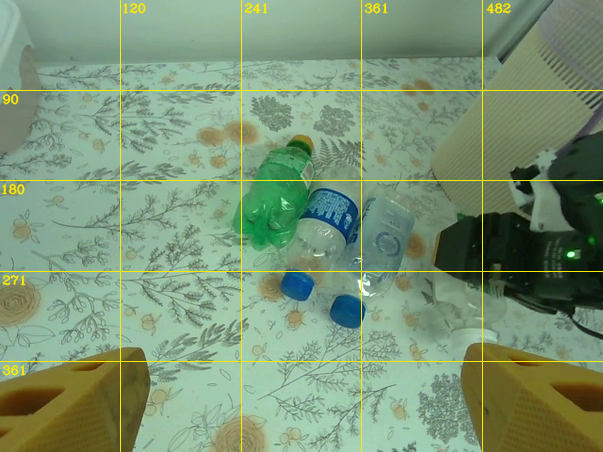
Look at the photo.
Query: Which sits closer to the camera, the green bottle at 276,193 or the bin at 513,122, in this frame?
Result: green bottle
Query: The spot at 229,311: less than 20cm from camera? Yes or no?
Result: no
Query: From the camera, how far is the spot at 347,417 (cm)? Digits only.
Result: 33.8
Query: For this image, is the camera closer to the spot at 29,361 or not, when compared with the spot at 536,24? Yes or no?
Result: yes
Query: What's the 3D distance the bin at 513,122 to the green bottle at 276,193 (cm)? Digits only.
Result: 27.7
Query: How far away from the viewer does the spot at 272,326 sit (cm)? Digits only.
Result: 35.8
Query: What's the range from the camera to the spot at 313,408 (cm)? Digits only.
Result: 33.3
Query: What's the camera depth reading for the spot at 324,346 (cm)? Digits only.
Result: 36.4
